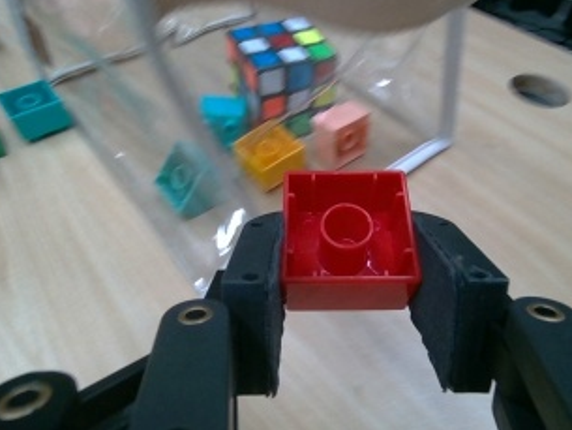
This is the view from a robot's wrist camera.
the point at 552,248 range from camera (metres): 0.229
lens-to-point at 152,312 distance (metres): 0.206
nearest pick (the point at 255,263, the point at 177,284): point at 255,263
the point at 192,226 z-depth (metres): 0.239
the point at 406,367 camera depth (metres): 0.187
